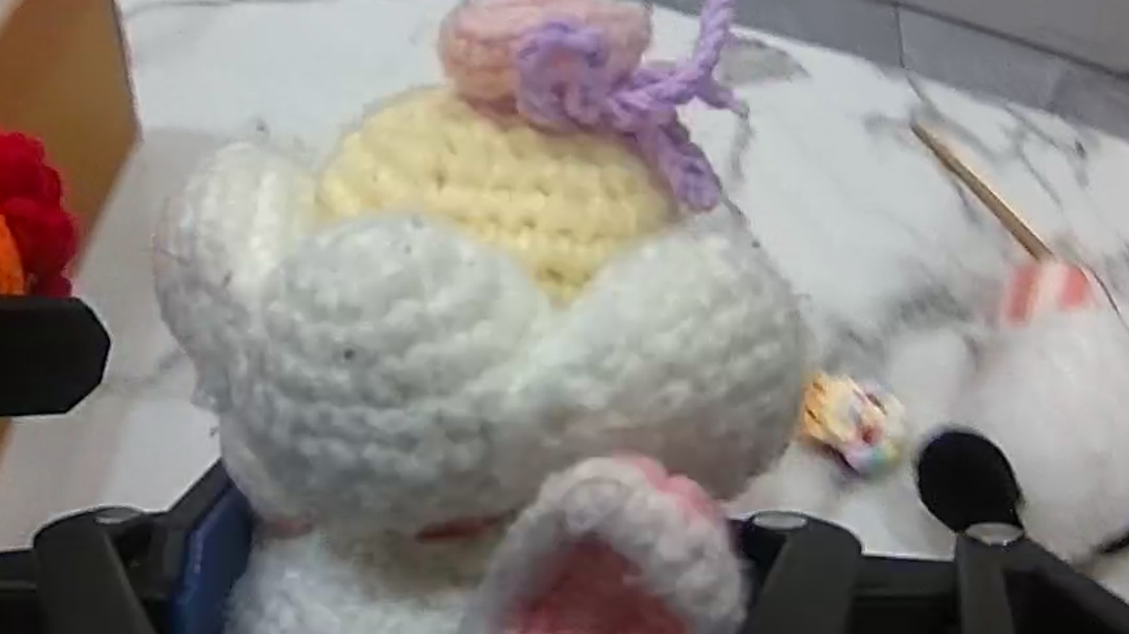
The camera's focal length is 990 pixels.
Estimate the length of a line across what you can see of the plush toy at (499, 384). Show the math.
Physical size ≈ 6.1 cm
Edge pixels: (220, 419), (805, 347)
Size in the image = √((805 - 220)² + (419 - 347)²) = 589 px
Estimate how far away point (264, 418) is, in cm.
9.4
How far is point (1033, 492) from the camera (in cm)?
26.2
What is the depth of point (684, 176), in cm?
11.3
